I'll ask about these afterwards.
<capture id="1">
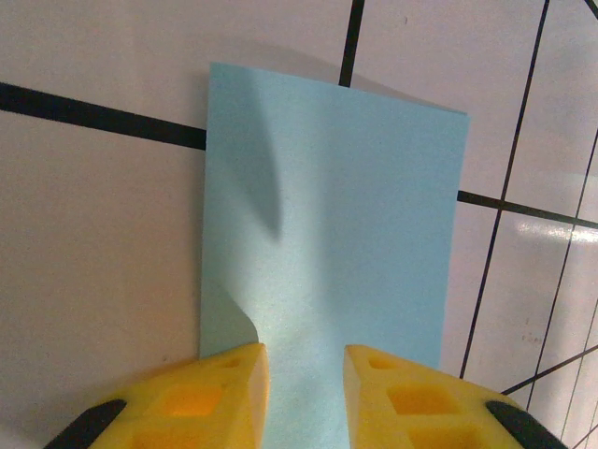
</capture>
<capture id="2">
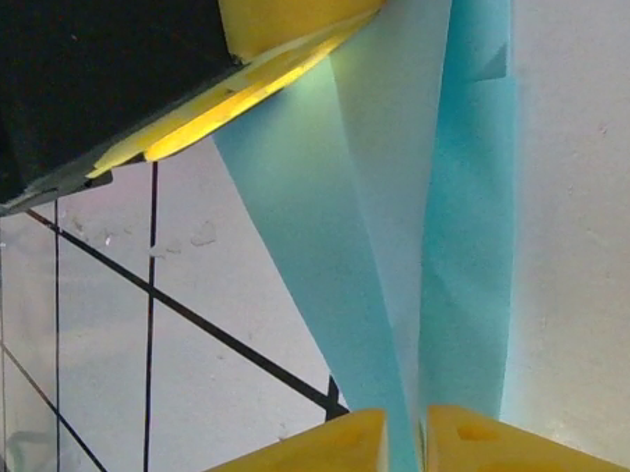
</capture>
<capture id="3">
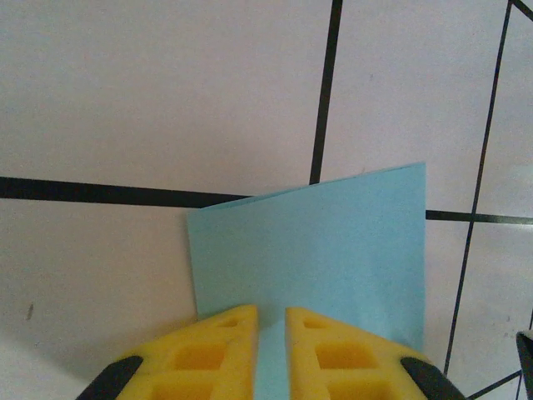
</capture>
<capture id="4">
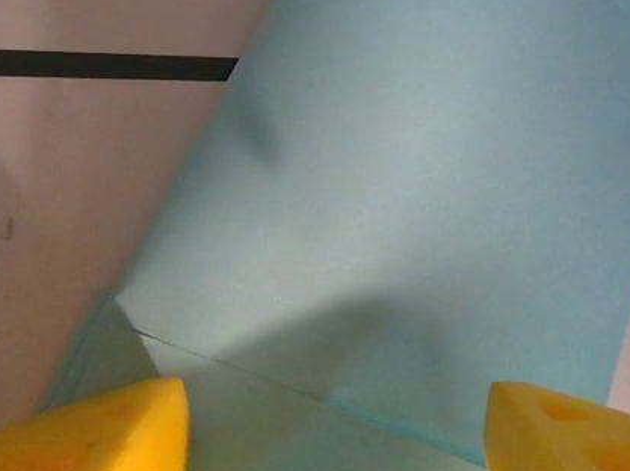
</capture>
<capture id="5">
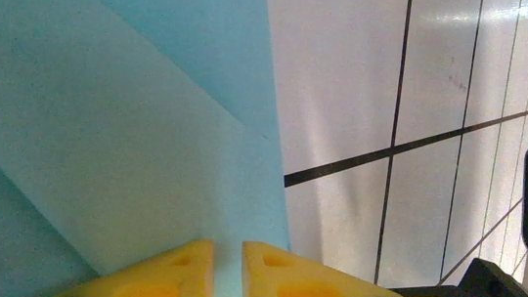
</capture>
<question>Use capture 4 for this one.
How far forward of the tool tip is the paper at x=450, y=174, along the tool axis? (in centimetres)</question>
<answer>3.6 centimeters</answer>
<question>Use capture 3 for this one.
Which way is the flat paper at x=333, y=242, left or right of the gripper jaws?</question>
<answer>Right</answer>
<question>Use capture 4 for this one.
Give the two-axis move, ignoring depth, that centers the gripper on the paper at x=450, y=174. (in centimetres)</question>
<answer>Right 2.2 centimeters and up 2.4 centimeters</answer>
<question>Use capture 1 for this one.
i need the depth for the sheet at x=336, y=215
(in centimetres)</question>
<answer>10.0 centimeters</answer>
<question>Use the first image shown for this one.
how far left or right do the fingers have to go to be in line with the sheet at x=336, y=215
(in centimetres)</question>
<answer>Right 0.9 centimeters</answer>
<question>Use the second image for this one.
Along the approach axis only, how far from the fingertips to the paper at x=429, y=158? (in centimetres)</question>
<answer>3.9 centimeters</answer>
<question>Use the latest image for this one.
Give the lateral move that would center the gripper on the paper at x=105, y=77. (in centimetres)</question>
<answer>Left 2.3 centimeters</answer>
